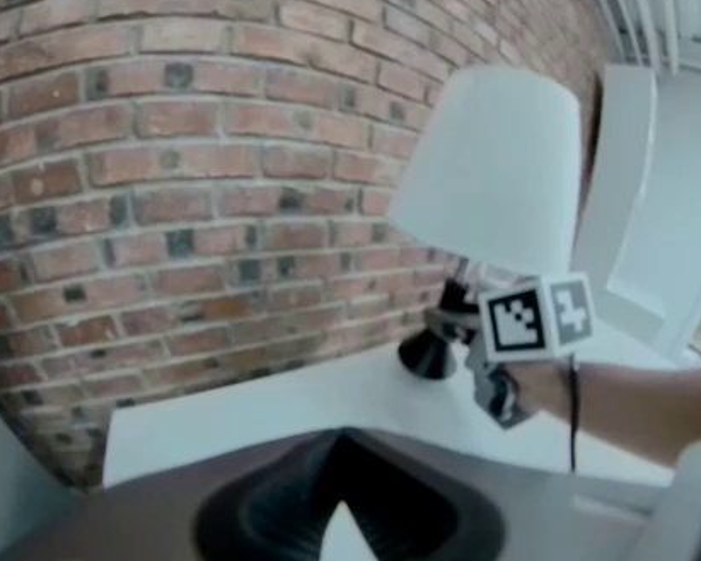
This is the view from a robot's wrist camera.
Of the spot at [261, 104] and the spot at [304, 353], the one with the larger depth is the spot at [304, 353].
The spot at [304, 353] and the spot at [307, 210] sit about 300 mm from each other.
The spot at [362, 394] is at a depth of 328 mm.
In this image, the depth of the spot at [123, 311] is roughly 312 mm.
Of the spot at [435, 300] and the spot at [307, 210], the shallower in depth is the spot at [307, 210].
